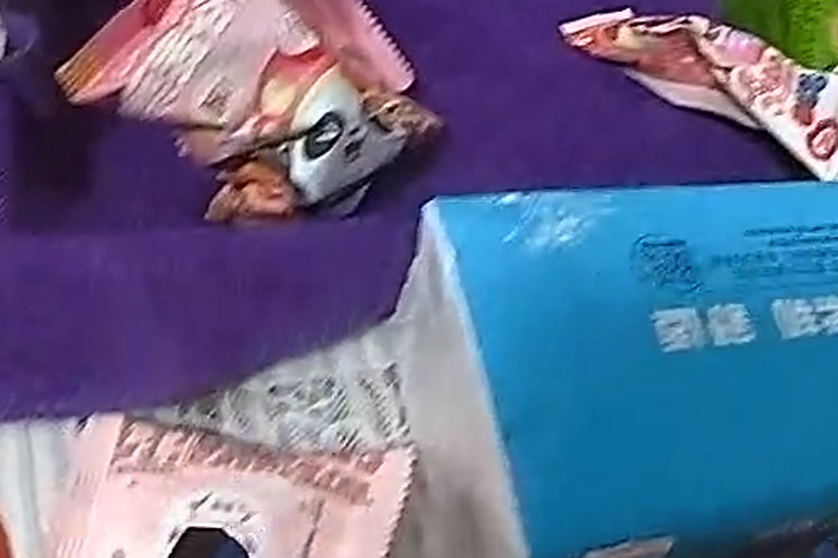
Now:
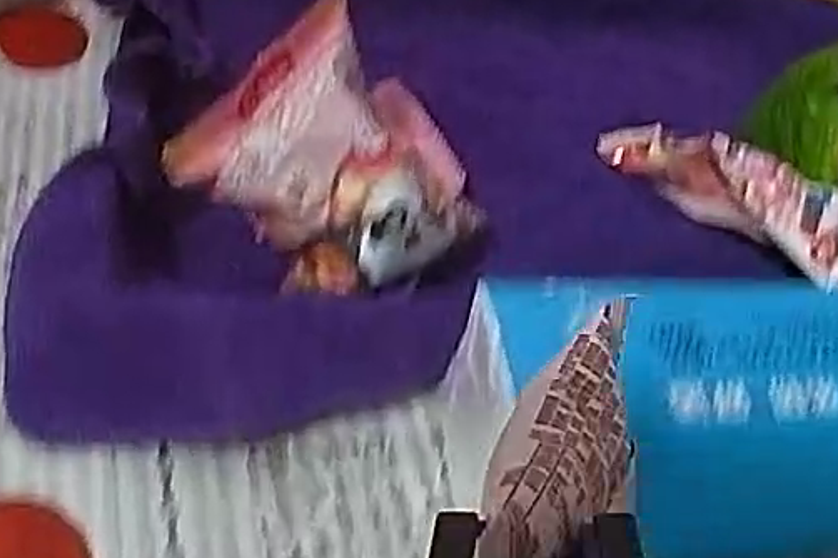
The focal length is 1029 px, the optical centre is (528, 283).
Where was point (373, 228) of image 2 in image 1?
[306, 139]
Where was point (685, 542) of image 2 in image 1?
[684, 500]
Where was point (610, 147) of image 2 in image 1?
[575, 32]
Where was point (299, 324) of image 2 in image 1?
[226, 260]
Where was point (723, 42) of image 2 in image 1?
out of view
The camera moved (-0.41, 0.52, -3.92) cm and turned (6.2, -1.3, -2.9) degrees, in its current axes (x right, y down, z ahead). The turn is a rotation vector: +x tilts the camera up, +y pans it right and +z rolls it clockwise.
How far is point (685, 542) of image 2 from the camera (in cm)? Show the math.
Match in image 1: (684, 500)
Lens distortion: small
Without the rotation = (684, 500) rotated by (-6.2, 1.3, 2.9) degrees = (699, 629)
Disparity in y = 629 - 542 = 87 px
Pixels from centre = 629 - 283 = 346 px
Depth = (focal length × move down - pixels from centre × move ahead) / disparity = (1029 × 0.52 - 346 × (-3.92)) / 87 = (535.08 - (-1356.32)) / 87 = 1891.4 / 87 = 21.7 cm
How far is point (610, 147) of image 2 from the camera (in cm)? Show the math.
Match in image 1: (575, 32)
Lens distortion: small
Without the rotation = (575, 32) rotated by (-6.2, 1.3, 2.9) degrees = (607, 150)
Disparity in x = 607 - 610 = -3 px, too small to triangulate
Estimated depth ≈ 39.4 cm
